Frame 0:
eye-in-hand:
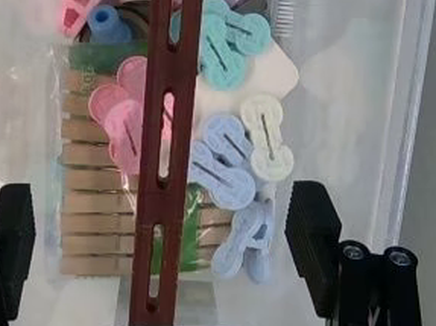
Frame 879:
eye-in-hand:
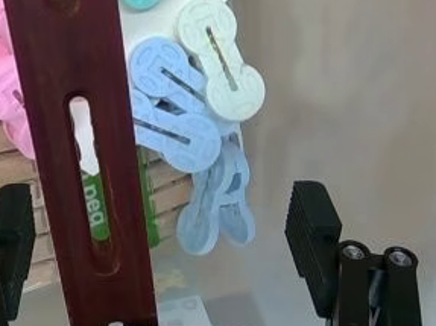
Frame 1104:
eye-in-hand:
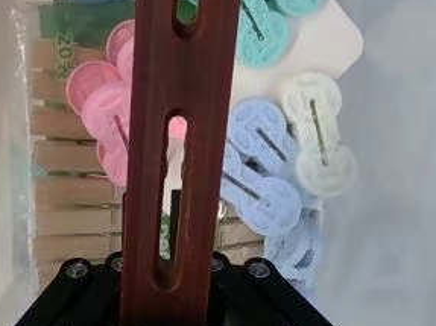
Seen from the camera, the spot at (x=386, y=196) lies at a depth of 365mm.
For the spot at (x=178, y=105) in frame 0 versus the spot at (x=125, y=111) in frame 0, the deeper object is the spot at (x=125, y=111) in frame 0.
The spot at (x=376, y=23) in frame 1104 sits 327mm from the camera.
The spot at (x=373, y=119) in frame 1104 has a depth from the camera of 346mm.
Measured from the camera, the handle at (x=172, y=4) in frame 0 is 219mm away.
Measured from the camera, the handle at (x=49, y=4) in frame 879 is 102mm away.
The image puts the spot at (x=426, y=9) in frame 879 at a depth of 297mm.
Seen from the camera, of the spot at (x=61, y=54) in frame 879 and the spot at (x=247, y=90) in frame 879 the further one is the spot at (x=247, y=90) in frame 879.
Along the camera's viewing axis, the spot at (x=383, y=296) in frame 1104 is 384mm out.
